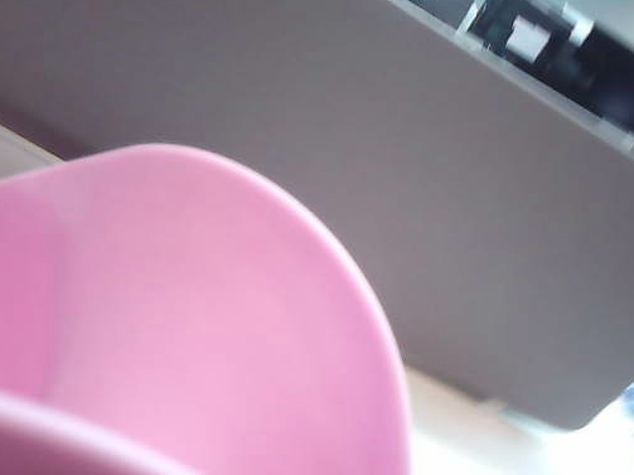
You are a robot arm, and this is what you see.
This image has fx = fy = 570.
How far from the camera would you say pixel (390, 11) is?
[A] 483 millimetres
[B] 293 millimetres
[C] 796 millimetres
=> A
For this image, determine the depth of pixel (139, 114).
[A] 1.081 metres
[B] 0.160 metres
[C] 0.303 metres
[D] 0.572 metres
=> D
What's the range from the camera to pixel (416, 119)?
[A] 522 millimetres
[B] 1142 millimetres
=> A
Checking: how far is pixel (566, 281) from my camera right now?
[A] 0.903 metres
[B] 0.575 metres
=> B
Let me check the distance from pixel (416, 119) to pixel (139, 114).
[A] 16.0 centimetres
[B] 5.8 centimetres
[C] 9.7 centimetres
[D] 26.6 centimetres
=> D
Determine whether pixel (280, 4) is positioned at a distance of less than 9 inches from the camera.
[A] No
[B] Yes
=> A
